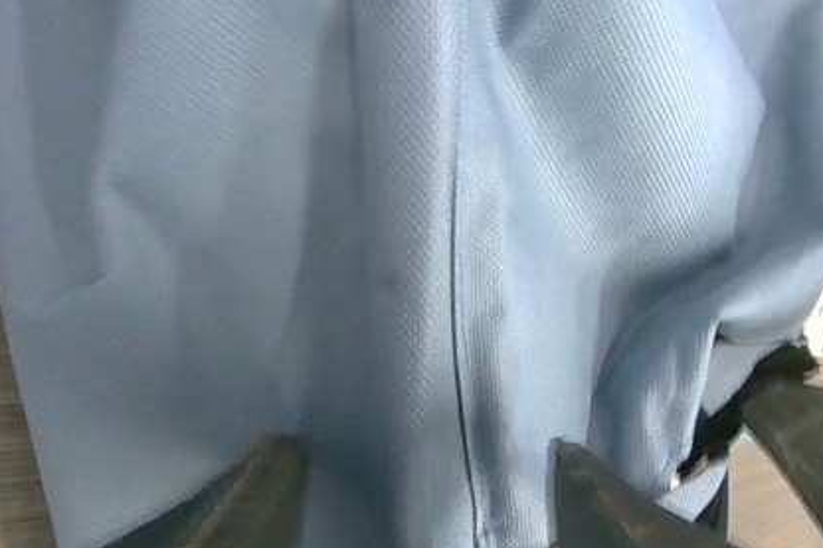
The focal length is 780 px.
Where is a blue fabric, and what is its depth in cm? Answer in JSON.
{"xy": [432, 175], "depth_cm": 12.5}
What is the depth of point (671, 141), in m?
0.164
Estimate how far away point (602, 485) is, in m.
0.110
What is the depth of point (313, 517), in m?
0.146
